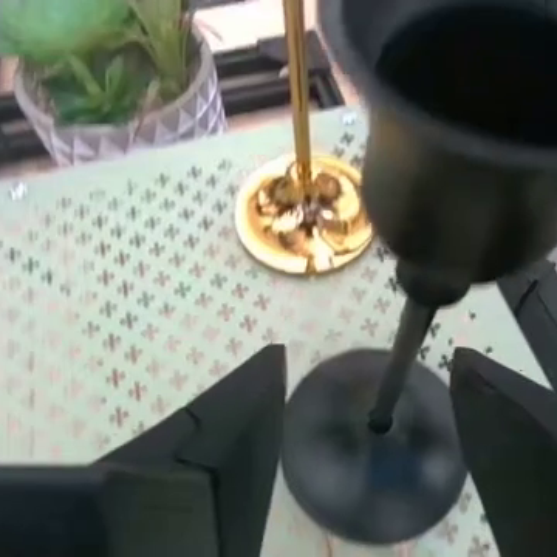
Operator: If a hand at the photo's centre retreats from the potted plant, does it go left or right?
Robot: right
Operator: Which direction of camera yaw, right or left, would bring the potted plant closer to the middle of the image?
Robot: left
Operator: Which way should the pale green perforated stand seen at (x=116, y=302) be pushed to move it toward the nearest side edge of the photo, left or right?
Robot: left
